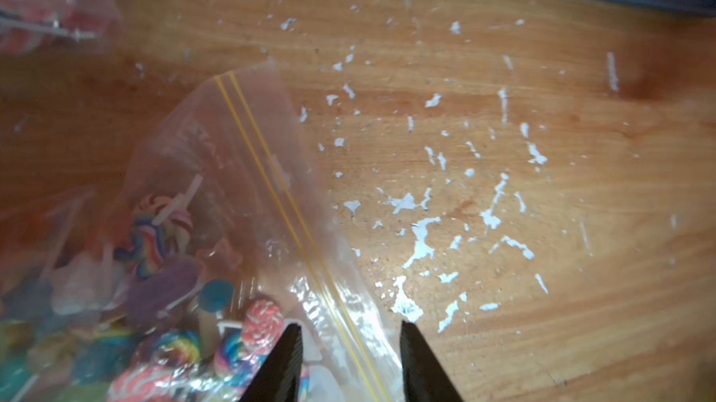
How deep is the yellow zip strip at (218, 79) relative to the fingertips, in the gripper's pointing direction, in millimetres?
Approx. 80 mm.

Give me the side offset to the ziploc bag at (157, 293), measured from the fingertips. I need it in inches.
3.4 in left.

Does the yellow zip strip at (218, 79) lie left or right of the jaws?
Left.

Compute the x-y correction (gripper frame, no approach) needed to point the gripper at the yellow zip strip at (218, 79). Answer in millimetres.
65 mm left and 73 mm up.

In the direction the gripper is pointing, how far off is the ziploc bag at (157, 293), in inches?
Approx. 1.0 in.

